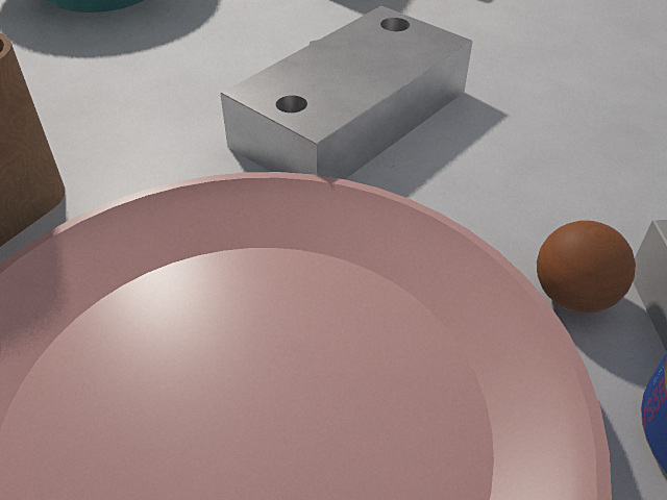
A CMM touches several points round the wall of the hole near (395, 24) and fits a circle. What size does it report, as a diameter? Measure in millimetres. around 20 mm
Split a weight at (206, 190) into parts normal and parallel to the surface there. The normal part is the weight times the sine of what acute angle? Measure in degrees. around 54 deg
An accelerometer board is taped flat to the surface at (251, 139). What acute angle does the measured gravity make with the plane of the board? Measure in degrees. around 0 deg
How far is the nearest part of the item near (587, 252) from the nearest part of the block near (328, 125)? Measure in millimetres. around 120 mm
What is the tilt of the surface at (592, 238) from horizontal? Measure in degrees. around 10 deg
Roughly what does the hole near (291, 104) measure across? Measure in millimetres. around 18 mm
